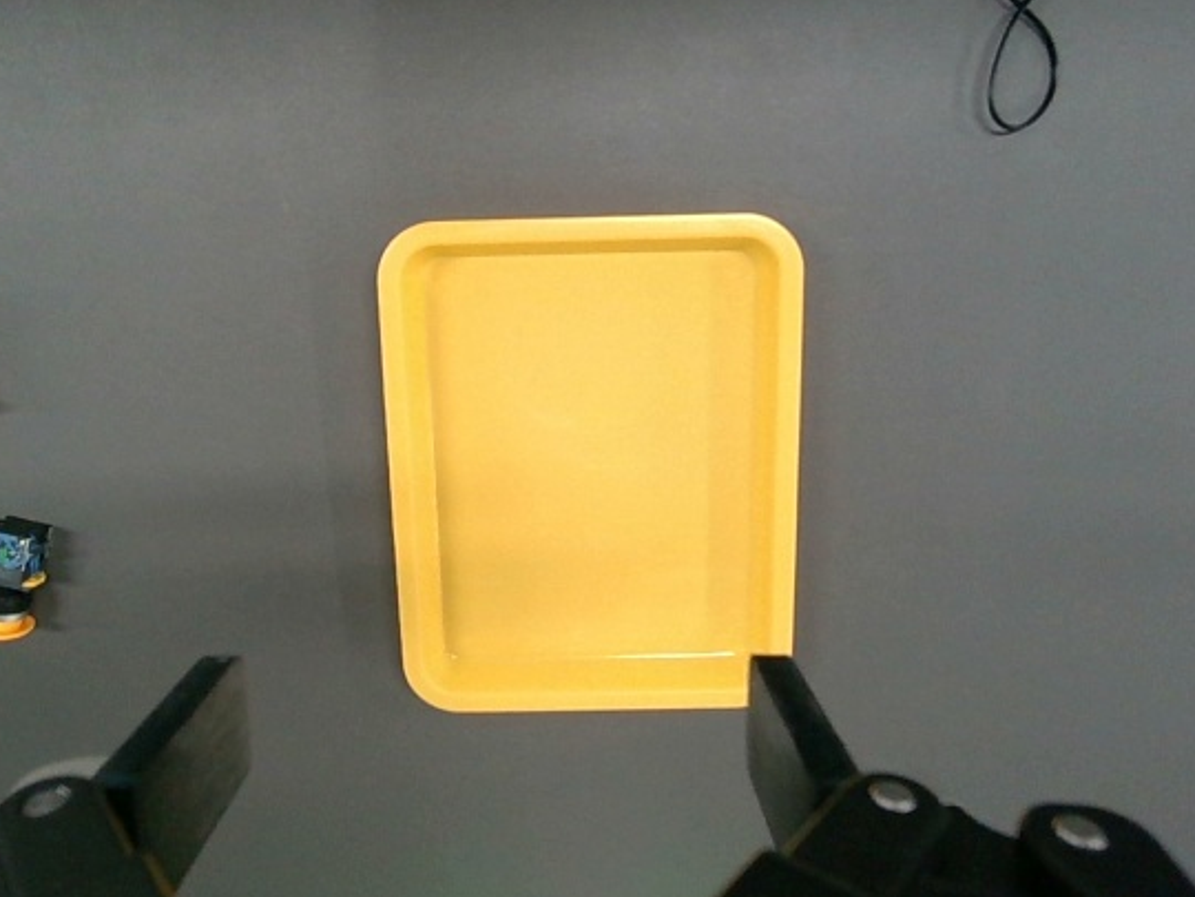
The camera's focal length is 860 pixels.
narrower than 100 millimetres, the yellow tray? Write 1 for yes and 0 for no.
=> 0
